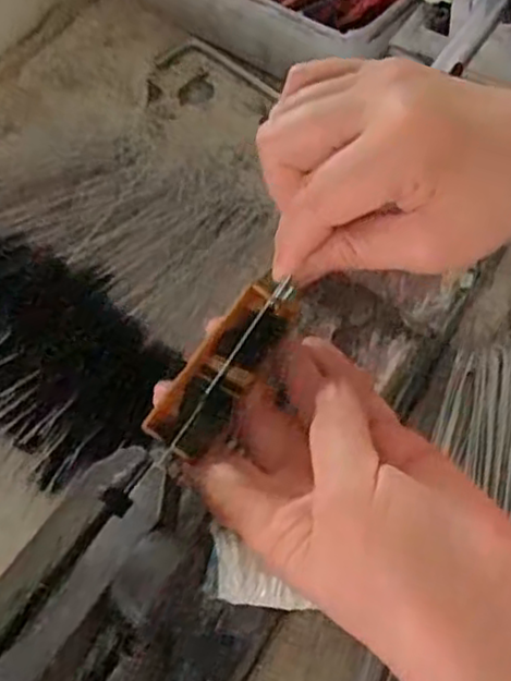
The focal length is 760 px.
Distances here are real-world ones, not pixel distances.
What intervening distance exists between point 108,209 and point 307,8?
236 mm

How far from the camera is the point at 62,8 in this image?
658 millimetres

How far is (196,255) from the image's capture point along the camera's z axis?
0.492 meters

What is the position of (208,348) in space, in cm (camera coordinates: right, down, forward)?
(-1.8, 0.3, 31.4)

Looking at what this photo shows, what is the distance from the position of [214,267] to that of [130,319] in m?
0.063

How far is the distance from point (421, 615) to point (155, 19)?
0.550 meters

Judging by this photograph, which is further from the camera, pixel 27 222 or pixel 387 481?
pixel 27 222

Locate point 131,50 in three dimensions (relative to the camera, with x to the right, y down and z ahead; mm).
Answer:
(-103, -243, 633)

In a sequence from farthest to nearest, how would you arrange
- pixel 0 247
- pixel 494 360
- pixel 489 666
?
pixel 0 247, pixel 494 360, pixel 489 666

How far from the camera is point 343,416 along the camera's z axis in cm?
27.1

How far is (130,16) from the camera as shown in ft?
2.108

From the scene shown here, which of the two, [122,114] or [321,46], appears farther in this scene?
[122,114]

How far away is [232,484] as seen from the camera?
289mm

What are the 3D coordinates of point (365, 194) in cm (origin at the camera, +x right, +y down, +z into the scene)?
(3.8, -5.0, 25.5)

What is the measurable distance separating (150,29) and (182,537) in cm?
48.8

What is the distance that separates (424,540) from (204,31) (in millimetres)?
496

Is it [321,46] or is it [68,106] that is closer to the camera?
[321,46]

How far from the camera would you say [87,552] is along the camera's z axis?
0.280 metres

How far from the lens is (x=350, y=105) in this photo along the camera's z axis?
0.253 metres

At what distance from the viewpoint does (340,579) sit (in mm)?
239

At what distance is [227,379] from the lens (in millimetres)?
306

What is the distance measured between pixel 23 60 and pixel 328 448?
0.518m

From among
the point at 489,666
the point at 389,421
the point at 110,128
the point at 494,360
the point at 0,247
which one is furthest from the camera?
the point at 110,128
